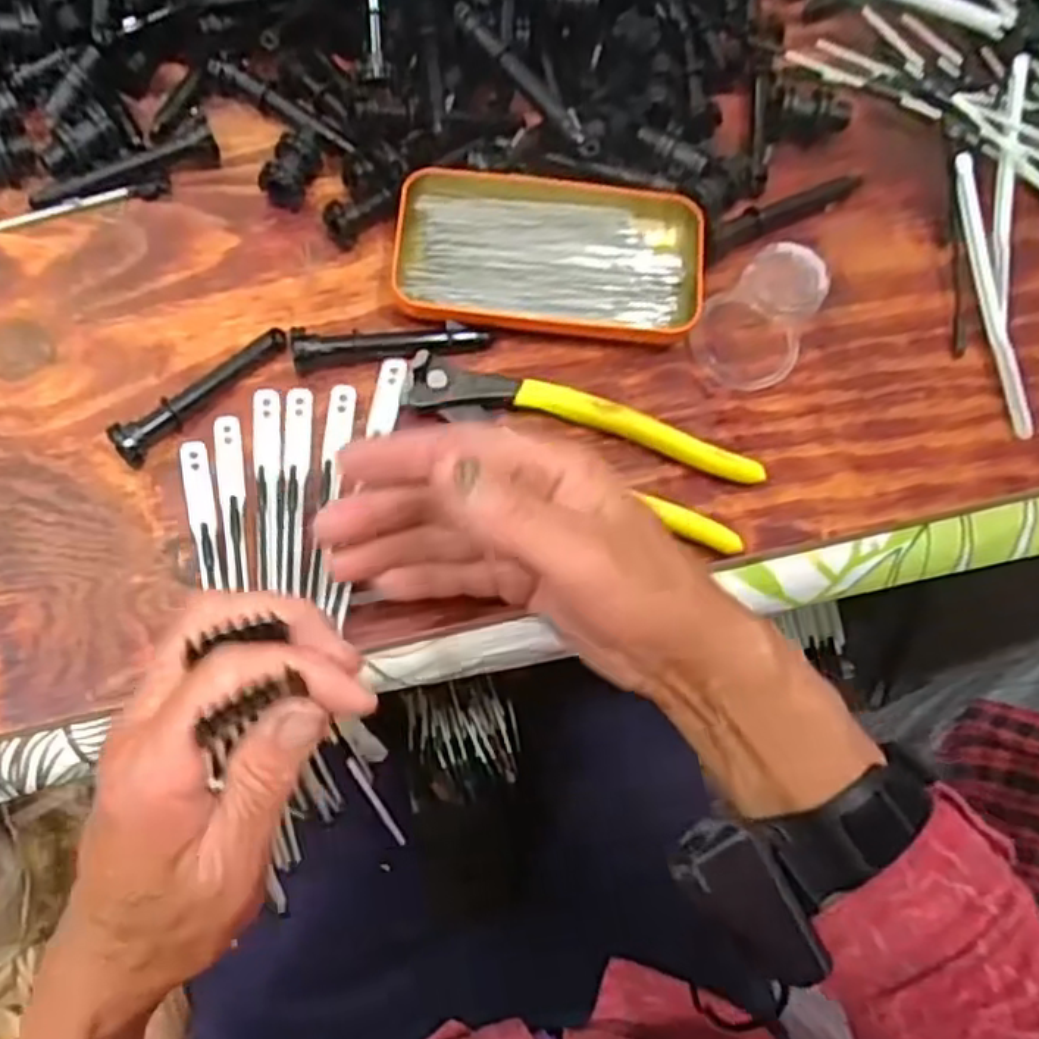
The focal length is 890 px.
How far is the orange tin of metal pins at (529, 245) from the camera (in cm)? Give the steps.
Opposite edges: (395, 237), (705, 274)
Physical size ≈ 15.2 cm
Size in the image = sqrt((705 - 395)^2 + (274 - 237)^2) = 312 px
Depth = focal length * physical size / size in the image = 890 * 15.2 / 312 = 43.4 cm
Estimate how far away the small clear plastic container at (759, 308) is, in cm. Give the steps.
Opposite edges: (800, 244), (721, 390)
Physical size ≈ 7.6 cm
Size in the image = sqrt((800 - 721)^2 + (390 - 244)^2) = 166 px
Depth = focal length * physical size / size in the image = 890 * 7.6 / 166 = 40.7 cm
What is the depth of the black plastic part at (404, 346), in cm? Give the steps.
Opposite edges: (288, 348), (492, 343)
Physical size ≈ 9.5 cm
Size in the image = sqrt((492 - 288)^2 + (348 - 343)^2) = 204 px
Depth = focal length * physical size / size in the image = 890 * 9.5 / 204 = 41.4 cm
